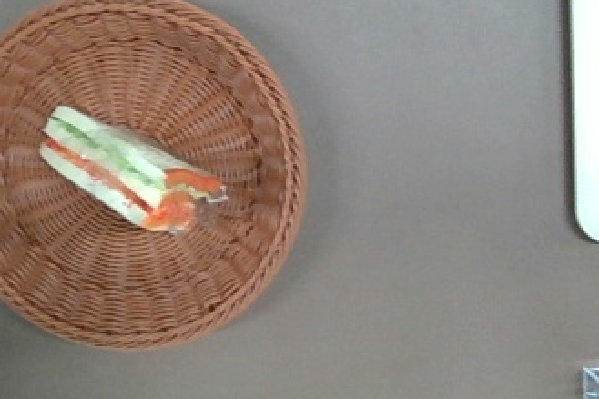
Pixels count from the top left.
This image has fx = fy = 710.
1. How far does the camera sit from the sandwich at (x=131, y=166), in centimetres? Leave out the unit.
51.5
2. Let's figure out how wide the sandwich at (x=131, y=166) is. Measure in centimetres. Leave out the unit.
5.8
